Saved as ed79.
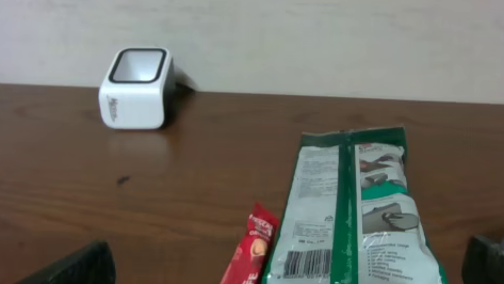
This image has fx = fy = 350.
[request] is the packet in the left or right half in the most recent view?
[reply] right
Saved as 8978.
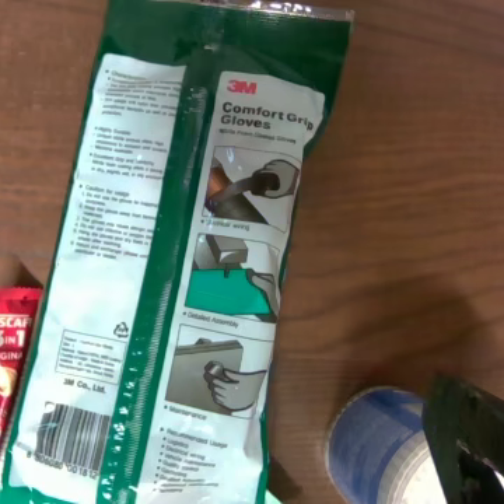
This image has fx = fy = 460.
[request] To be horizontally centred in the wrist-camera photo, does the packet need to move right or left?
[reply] right
